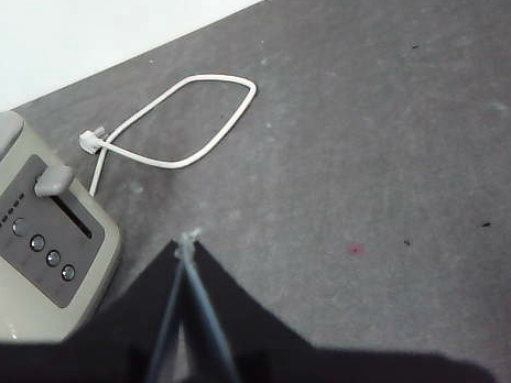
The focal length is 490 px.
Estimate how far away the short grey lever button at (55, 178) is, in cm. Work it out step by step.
True size ~ 3.3 cm
Edges: (38, 196), (69, 166)
Apparent size = sqrt((69 - 38)**2 + (196 - 166)**2) = 43 px
Depth = focal length * true size / apparent size = 490 * 3.3 / 43 = 37.6 cm
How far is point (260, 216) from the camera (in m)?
0.449
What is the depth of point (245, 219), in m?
0.455
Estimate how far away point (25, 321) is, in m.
0.394
